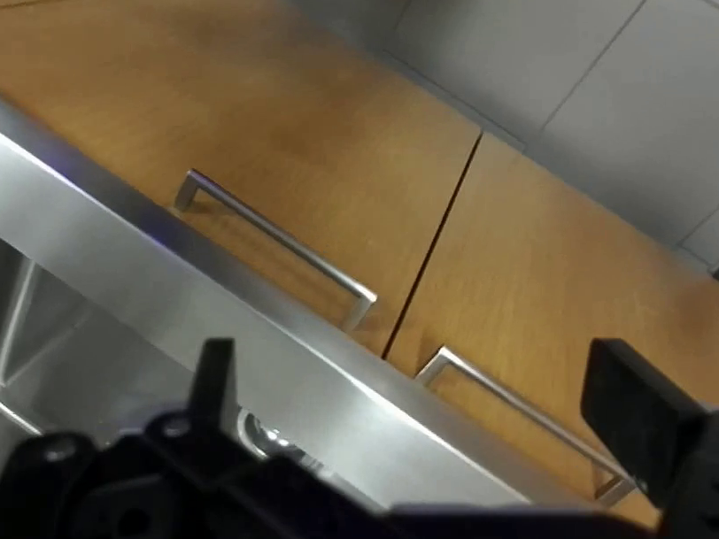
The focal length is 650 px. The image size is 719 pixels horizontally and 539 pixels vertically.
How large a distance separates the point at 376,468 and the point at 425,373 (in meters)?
0.080

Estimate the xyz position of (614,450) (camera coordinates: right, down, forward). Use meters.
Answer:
(0.057, 0.041, 0.153)

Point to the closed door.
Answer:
[582,288]

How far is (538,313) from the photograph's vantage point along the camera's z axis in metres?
0.676

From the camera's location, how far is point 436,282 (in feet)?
1.994

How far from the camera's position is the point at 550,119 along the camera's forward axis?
3.570 ft

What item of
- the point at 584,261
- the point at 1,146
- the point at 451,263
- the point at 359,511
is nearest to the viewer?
the point at 359,511

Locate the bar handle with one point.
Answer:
(514, 404)

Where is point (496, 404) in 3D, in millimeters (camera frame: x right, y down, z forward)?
(102, 103, 504)

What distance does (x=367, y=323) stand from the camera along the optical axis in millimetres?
501

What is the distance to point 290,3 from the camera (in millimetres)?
1107

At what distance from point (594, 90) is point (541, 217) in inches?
10.96

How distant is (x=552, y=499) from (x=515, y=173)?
0.637 meters

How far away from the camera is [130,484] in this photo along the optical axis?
106mm

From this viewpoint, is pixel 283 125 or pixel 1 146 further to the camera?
pixel 283 125

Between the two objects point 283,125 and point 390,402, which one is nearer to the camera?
point 390,402

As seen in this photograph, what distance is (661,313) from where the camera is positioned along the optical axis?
0.864 meters

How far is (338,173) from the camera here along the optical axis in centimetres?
68.1

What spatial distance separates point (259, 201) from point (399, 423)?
0.239m
